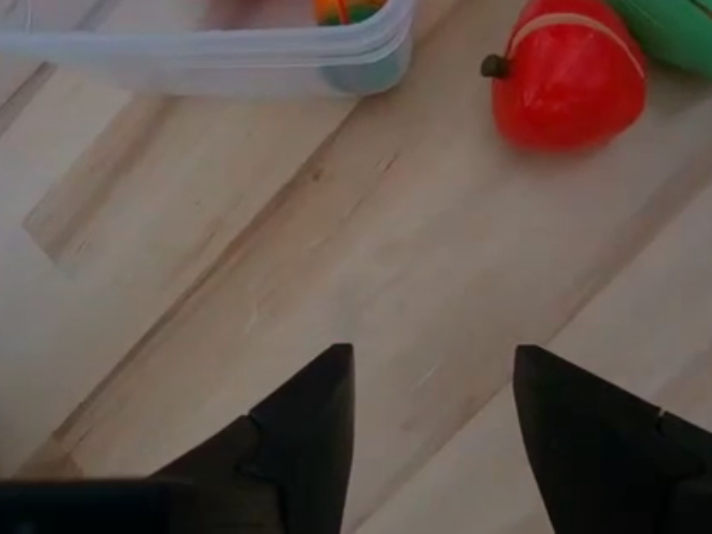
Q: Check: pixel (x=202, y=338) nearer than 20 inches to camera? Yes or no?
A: yes
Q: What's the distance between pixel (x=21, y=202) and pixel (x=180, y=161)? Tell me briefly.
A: Straight line: 3.7 inches.
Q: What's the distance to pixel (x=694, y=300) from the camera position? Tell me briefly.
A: Looks like 8.9 inches.
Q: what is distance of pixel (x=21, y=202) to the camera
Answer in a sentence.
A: It's about 11.8 inches away.
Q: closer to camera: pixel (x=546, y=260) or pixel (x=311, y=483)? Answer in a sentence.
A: Pixel (x=311, y=483) is the nearer one.
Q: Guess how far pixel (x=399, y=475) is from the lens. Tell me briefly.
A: About 9.7 inches.
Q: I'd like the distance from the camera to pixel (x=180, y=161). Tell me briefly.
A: Around 11.1 inches.
